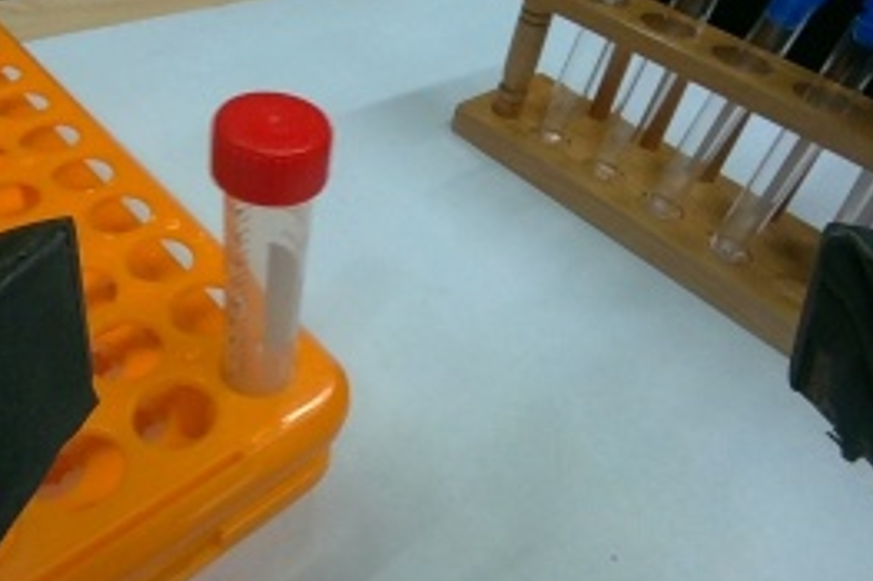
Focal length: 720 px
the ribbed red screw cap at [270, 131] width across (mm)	20
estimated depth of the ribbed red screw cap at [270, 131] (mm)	122
